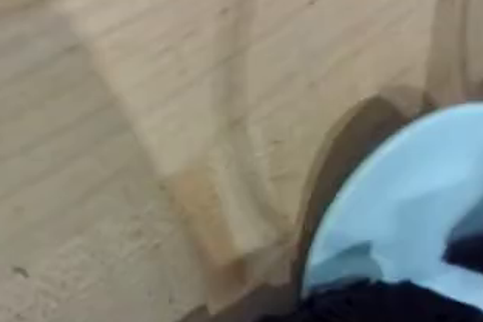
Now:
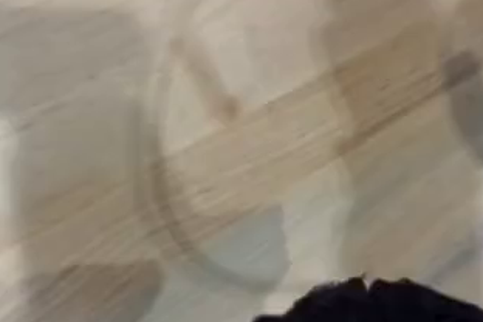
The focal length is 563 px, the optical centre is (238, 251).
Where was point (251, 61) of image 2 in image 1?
[270, 195]
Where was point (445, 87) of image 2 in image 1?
hidden
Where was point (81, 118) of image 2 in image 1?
out of view
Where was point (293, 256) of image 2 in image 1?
out of view
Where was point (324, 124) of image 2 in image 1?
hidden
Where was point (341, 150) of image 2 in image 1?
hidden
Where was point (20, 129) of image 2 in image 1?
out of view
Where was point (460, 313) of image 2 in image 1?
on the gripper
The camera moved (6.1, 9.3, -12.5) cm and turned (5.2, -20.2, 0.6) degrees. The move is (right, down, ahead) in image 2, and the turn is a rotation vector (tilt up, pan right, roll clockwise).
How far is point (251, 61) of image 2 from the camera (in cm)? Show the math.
Match in image 1: (270, 195)
Lens distortion: small
Corrected for the turn = (270, 195) rotated by (-5.2, 20.2, -0.6) degrees = (481, 243)
Disparity in x = 481 - 251 = 230 px
Pixels from centre = 481 - 238 = 243 px
Depth = (focal length * move right - pixels from centre * move ahead) / disparity = (563 * 6.1 - 243 * (-12.5)) / 230 = (3434.3 - (-3037.5)) / 230 = 6471.8 / 230 = 28.1 cm
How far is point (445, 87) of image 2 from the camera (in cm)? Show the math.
Match in image 1: hidden, so can't triangulate
Depth by eye ~ 34.1 cm
